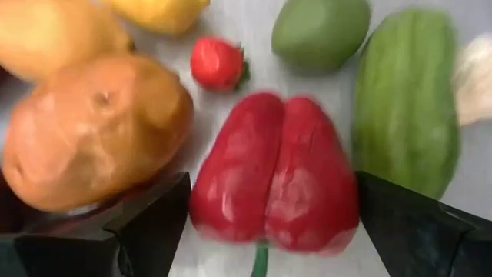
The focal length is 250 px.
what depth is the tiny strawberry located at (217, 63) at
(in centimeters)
13.5cm.
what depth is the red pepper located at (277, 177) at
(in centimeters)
8.5cm.
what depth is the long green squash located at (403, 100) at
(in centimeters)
11.5cm.
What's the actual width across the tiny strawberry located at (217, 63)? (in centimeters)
3.0cm.
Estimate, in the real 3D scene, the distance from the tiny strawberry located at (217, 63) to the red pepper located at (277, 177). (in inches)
3.1in.
